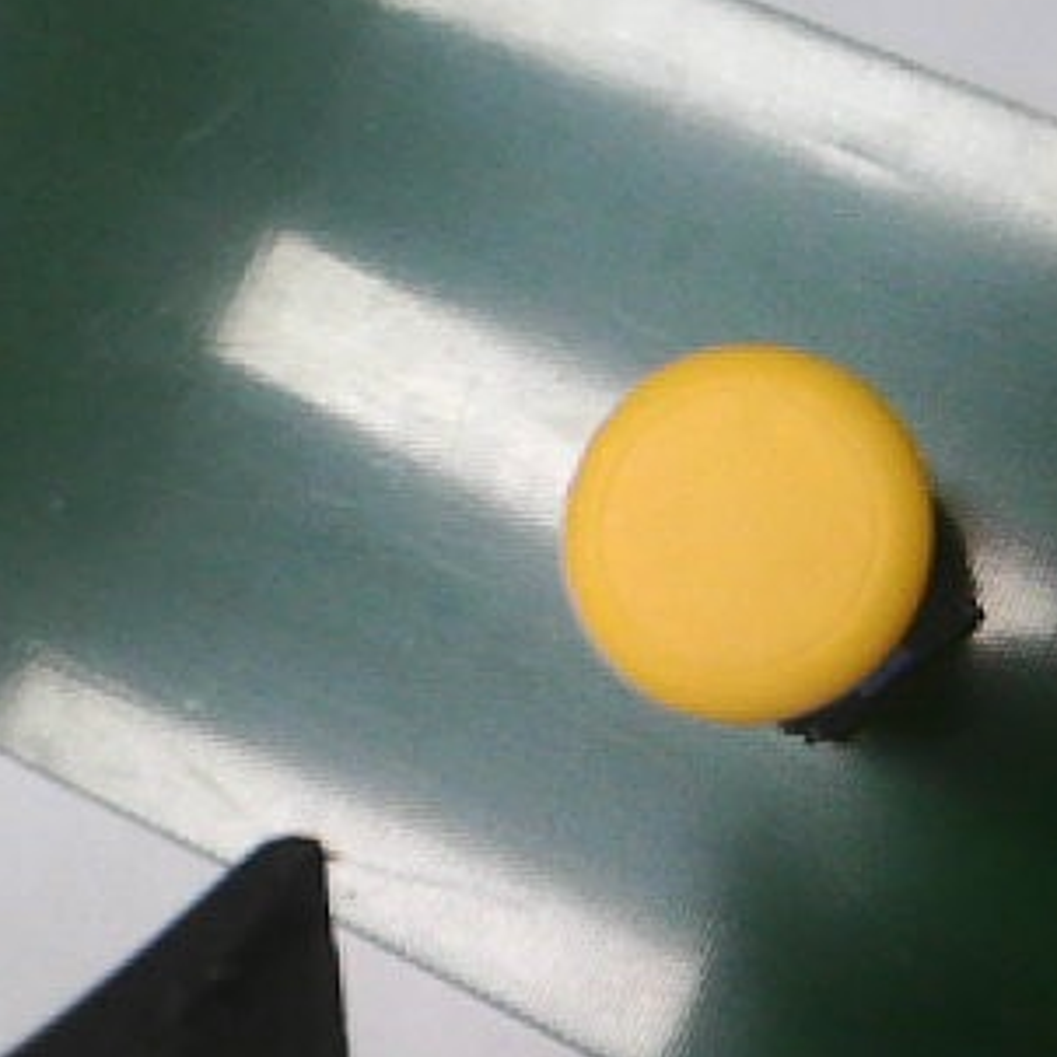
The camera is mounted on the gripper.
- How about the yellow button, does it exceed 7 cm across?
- No.
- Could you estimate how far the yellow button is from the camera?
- About 16.4 cm from the camera.
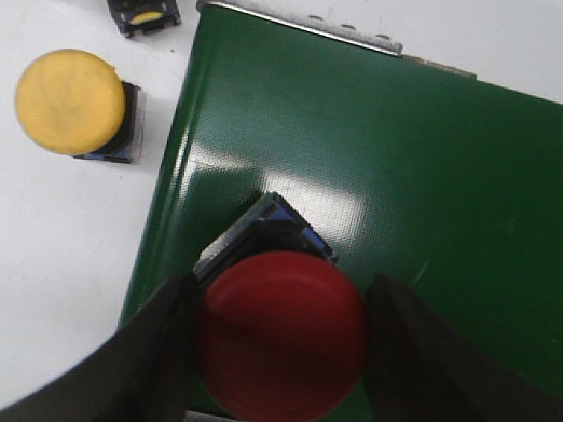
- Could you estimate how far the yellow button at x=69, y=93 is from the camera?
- About 19.2 cm from the camera.
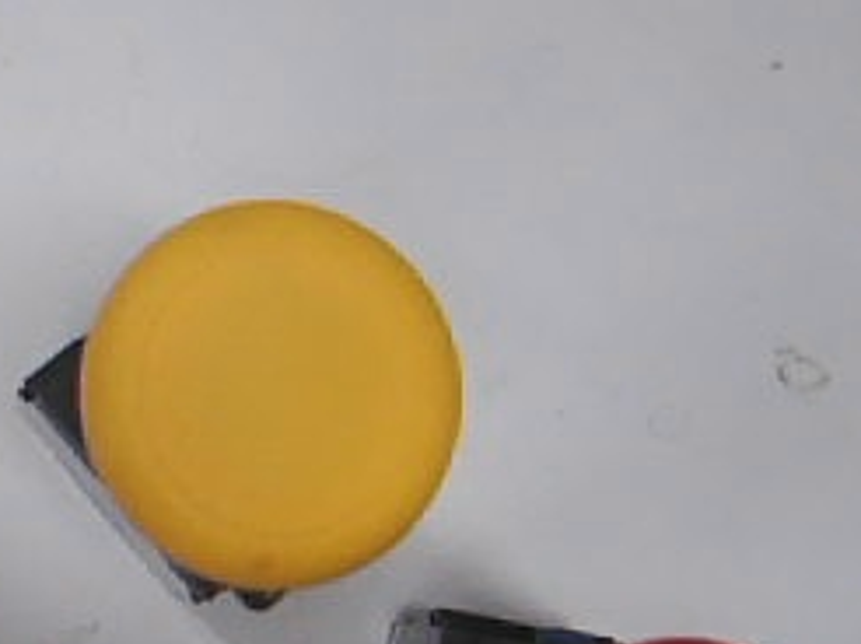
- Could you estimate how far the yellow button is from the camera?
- About 16.9 cm from the camera.
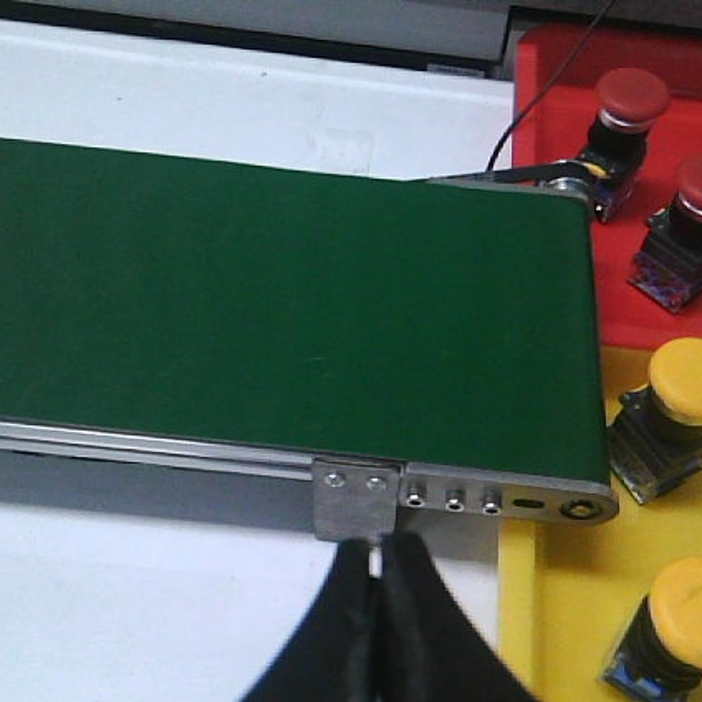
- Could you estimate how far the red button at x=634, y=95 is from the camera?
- About 41.5 cm from the camera.
